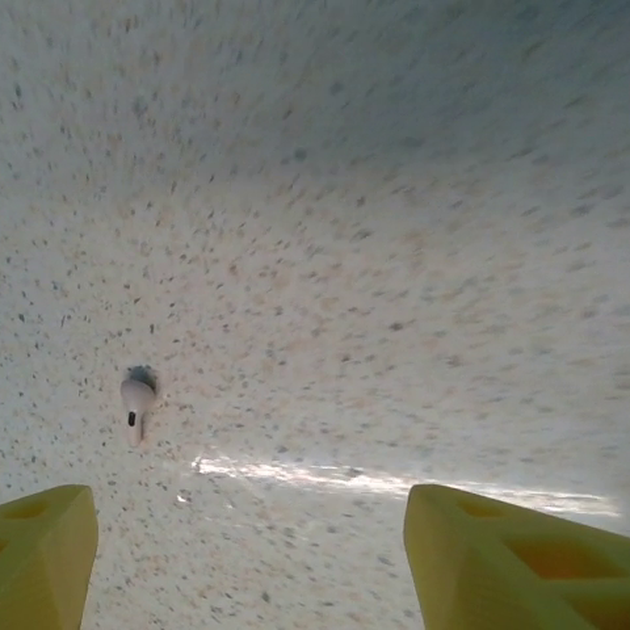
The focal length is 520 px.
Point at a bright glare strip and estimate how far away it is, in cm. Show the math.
Pixel: (311, 478)
Edges: (193, 466), (611, 504)
Apparent size = sqrt((611 - 193)^2 + (504 - 466)^2) = 420 px
Physical size ≈ 16.1 cm
Depth = focal length * physical size / apparent size = 520 * 16.1 / 420 = 19.9 cm
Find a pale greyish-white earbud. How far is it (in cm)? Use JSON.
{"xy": [139, 397], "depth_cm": 22.5}
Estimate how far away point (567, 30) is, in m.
0.161
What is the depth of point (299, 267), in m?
0.202
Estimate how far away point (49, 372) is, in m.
0.252
